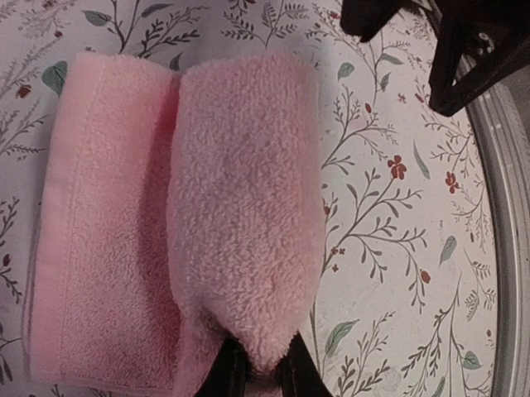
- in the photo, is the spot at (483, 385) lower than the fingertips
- Yes.
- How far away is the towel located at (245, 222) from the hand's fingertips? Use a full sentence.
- The towel located at (245, 222) lies roughly 45 millimeters from the fingertips.
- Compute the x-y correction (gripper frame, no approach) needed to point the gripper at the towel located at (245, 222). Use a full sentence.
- In the gripper frame, pointing the fingers straight at the towel located at (245, 222) calls for a shift of 6 millimeters to the left and 43 millimeters up.
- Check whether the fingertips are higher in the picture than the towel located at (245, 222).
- No.
